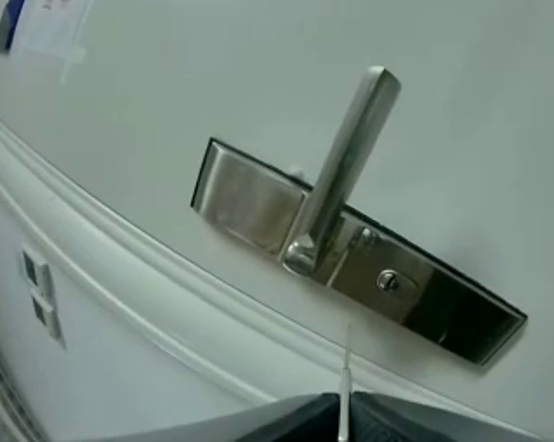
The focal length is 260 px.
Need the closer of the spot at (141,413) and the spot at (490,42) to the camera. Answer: The spot at (490,42)
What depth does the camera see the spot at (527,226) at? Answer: About 15.0 centimeters
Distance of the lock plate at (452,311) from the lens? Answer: About 17.8 centimeters
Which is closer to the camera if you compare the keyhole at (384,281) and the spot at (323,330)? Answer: The keyhole at (384,281)
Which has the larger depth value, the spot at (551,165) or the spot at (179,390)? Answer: The spot at (179,390)
